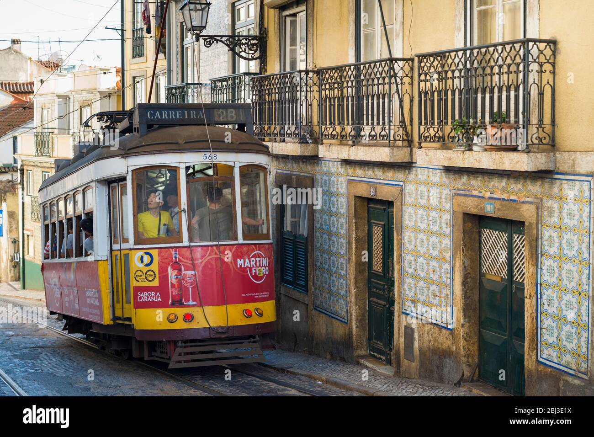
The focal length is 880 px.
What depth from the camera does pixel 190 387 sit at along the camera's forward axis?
10.9 metres

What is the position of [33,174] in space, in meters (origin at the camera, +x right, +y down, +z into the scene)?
(-11.40, -1.91, 38.16)

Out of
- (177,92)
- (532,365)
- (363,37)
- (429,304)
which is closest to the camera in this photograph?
(532,365)

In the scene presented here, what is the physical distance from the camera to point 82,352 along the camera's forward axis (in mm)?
14883

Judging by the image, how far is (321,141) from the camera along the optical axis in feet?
44.4

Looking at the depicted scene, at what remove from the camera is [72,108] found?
3644 cm

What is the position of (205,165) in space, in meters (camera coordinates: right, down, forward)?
(-1.14, -0.66, 11.02)

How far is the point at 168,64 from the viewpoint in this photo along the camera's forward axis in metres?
22.8

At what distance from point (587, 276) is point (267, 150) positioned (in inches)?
193

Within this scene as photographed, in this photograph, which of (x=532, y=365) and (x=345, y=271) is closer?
(x=532, y=365)

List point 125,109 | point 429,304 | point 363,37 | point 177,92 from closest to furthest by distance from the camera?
point 429,304, point 363,37, point 177,92, point 125,109

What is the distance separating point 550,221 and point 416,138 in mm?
2898

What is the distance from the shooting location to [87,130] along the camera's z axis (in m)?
34.8

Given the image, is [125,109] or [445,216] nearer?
[445,216]

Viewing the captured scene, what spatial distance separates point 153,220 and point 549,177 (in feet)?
16.0

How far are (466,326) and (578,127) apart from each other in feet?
9.29

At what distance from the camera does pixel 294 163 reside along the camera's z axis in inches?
587

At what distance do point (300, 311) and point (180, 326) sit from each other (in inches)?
174

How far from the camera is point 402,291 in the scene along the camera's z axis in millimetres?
11430

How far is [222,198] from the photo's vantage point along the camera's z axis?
11.0m

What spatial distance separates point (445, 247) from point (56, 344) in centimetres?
879

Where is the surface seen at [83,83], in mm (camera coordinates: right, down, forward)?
(-8542, -5411, 35344)
